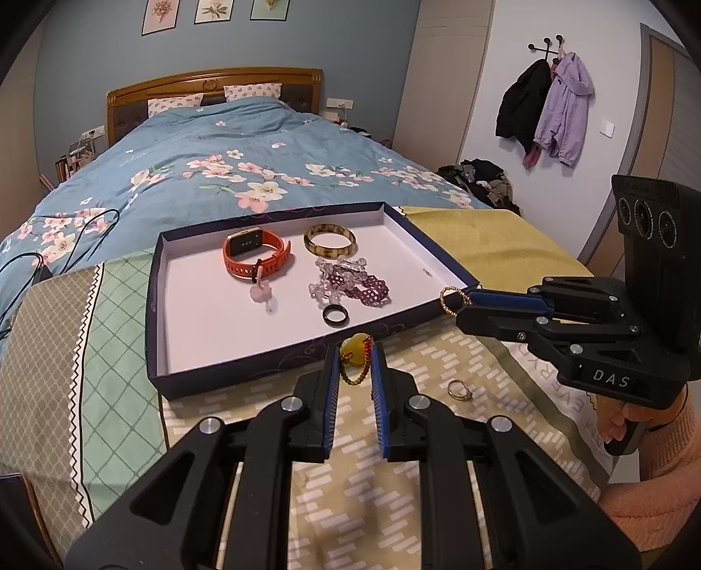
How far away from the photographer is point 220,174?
0.573 meters

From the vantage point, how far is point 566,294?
133mm

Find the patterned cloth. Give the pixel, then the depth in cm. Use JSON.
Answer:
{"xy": [219, 406], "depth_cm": 15.5}

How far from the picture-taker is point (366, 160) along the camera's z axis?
1006mm

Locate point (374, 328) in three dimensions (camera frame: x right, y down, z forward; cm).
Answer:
(1.6, 3.5, 20.4)

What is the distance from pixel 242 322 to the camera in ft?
0.701

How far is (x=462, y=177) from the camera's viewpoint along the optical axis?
1589 millimetres

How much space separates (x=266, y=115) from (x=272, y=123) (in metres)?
0.117

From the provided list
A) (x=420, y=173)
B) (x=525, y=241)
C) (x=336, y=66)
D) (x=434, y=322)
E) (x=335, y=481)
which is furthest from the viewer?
(x=336, y=66)

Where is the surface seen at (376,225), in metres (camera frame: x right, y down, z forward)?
(0.032, -0.081, 0.379)

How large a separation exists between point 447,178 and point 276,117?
3.990 feet

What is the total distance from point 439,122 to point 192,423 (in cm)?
244.6

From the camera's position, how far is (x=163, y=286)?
0.218m

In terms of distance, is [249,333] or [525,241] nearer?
[249,333]

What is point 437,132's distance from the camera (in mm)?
1978

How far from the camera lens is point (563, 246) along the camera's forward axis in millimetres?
1273

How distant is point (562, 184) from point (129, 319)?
73.93 inches

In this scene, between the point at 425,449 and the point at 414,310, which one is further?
the point at 414,310
